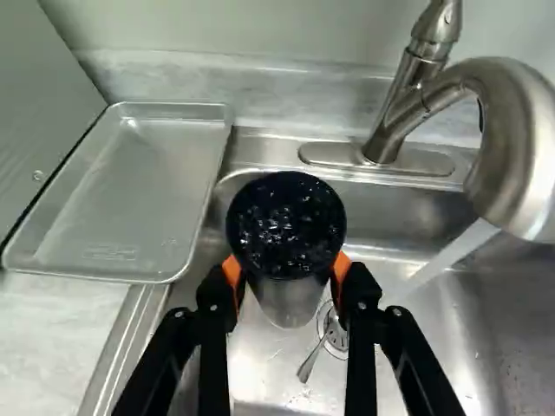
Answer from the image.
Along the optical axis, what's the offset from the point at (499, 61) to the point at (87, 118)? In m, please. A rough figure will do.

0.21

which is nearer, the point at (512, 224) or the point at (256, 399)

point at (512, 224)

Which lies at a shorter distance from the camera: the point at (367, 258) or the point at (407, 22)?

point at (407, 22)

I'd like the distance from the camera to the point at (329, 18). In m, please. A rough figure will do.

0.29

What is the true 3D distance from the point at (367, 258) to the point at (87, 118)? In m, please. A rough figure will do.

0.60

